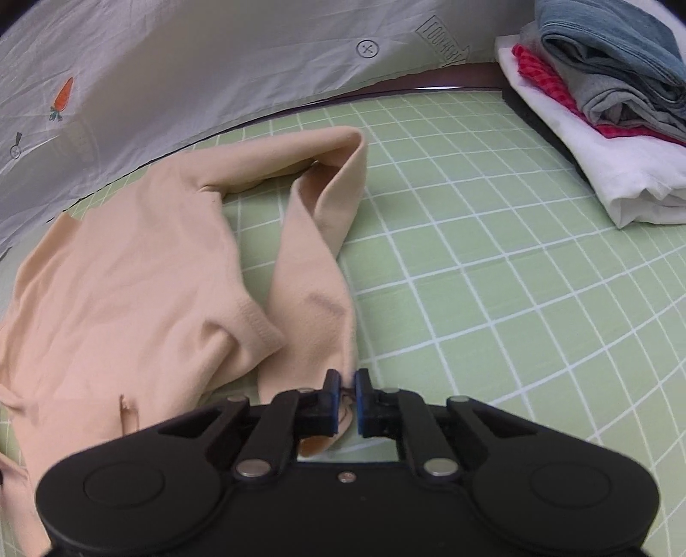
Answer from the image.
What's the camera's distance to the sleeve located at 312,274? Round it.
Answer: ~0.17 m.
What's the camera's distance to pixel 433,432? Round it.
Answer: ~0.07 m.
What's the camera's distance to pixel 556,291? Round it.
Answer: ~0.19 m.
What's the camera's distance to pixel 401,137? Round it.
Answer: ~0.32 m.
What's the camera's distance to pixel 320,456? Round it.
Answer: ~0.14 m.
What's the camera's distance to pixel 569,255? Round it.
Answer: ~0.21 m.
